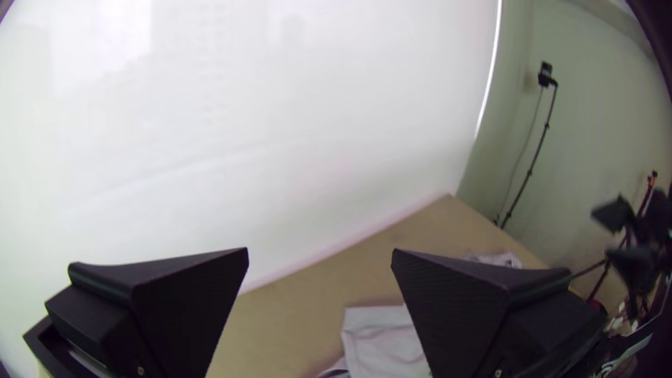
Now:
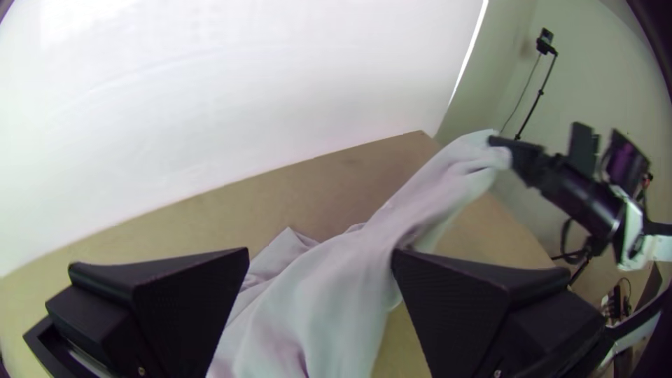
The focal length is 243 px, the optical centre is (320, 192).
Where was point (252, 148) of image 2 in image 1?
[317, 237]
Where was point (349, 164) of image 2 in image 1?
[396, 240]
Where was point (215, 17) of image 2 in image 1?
[290, 129]
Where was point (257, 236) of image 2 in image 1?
[336, 315]
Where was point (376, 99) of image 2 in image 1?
[412, 176]
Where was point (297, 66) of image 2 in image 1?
[354, 165]
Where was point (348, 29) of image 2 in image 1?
[392, 123]
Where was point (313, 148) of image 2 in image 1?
[363, 228]
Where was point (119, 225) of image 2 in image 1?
hidden
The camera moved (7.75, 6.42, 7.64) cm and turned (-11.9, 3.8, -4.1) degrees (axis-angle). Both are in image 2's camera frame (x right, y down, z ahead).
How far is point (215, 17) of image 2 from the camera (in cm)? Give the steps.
Same point in image 1: (290, 129)
Lens distortion: too large to triangulate
Depth ≈ 22.3 cm
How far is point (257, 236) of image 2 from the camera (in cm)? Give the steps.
Same point in image 1: (336, 315)
Lens distortion: too large to triangulate
Depth ≈ 33.4 cm
